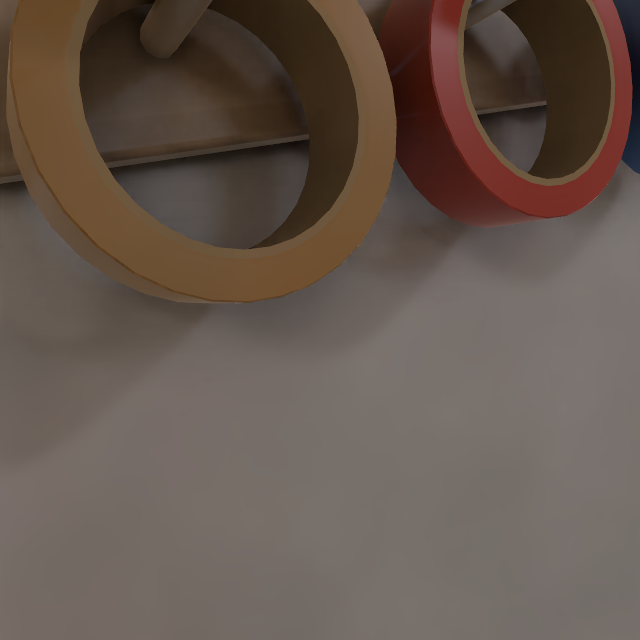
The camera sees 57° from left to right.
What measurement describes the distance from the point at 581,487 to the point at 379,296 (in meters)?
0.167

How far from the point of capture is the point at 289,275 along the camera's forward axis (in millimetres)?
161

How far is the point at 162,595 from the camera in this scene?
0.676ft

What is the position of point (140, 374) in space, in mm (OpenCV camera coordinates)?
(-61, 19, 201)

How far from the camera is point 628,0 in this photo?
0.250 metres

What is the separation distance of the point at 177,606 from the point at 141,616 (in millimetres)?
13

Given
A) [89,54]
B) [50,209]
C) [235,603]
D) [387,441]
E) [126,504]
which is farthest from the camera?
[387,441]

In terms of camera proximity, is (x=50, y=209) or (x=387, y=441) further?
(x=387, y=441)

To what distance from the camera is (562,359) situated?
0.306 meters

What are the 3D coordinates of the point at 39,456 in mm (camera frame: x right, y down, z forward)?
(-89, 43, 186)

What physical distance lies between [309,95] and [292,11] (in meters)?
0.027

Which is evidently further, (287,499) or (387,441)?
(387,441)

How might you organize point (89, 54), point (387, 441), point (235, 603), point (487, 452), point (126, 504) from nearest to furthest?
point (89, 54), point (126, 504), point (235, 603), point (387, 441), point (487, 452)

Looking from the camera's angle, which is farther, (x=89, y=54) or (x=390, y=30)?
(x=390, y=30)

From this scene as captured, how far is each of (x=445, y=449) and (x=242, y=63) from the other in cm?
18.2

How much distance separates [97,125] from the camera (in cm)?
17.8

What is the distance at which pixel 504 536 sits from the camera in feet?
0.945

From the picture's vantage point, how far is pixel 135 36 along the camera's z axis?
0.601 ft

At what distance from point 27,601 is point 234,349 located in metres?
0.104

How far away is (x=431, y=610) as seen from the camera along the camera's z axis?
266 mm

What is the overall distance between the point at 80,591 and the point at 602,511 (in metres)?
0.270

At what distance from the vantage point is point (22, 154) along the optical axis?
5.49 inches

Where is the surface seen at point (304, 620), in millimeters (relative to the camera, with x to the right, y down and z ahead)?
(-6, 120, 234)
